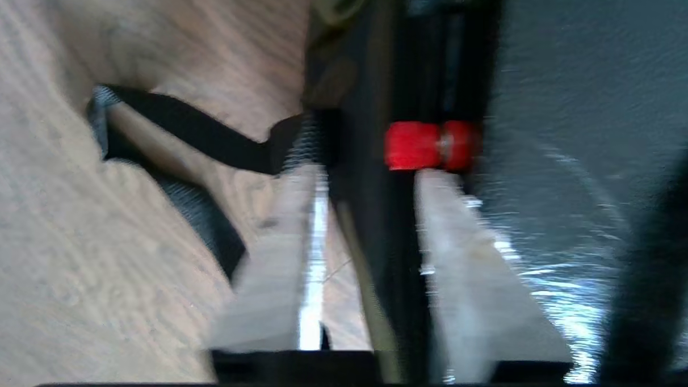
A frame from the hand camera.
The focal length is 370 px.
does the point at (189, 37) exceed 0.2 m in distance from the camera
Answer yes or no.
Yes
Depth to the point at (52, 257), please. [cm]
Roughly 33 cm from the viewpoint.
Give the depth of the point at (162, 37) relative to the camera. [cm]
25 cm, roughly.
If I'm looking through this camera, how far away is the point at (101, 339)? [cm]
Close to 38 cm.
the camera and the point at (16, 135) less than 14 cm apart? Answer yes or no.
No
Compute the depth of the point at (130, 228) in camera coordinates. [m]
Its depth is about 0.32 m.
